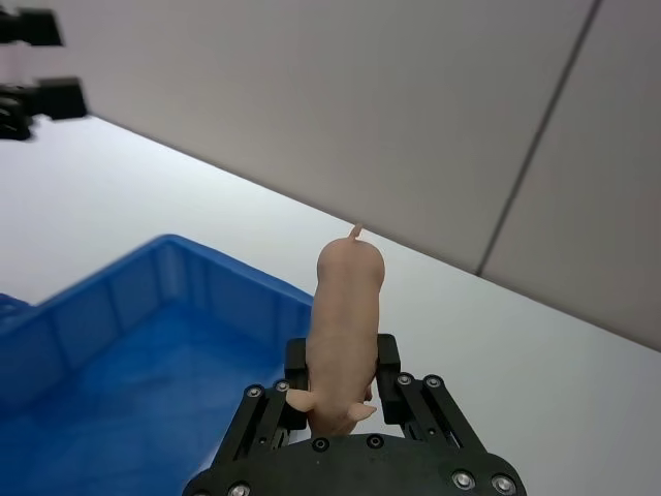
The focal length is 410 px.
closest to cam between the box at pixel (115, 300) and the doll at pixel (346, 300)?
The doll
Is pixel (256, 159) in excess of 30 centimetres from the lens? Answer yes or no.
Yes
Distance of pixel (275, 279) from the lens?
33.6 centimetres
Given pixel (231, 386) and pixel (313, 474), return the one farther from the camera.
Pixel (231, 386)
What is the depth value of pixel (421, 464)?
10.4 centimetres
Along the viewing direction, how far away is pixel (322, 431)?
14.8 centimetres
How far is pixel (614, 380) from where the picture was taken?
38.6 centimetres
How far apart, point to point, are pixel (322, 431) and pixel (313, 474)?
4.7 centimetres
